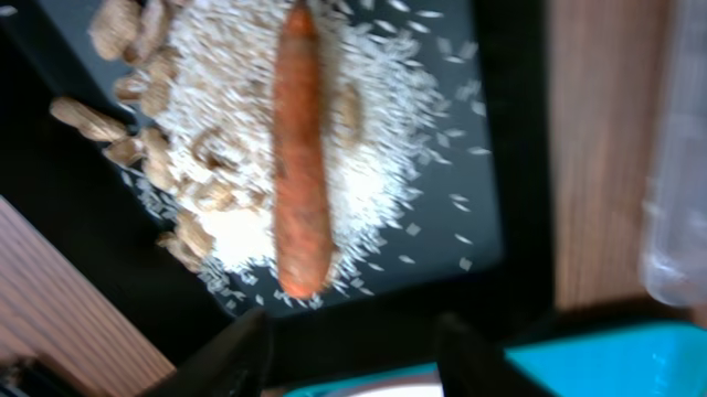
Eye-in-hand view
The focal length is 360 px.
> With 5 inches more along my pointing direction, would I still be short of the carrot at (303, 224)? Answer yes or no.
No
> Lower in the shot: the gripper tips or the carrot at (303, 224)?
The gripper tips
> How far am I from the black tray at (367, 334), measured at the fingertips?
4 inches
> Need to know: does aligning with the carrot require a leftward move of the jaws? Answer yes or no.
Yes
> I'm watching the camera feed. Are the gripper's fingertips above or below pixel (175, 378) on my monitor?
Above
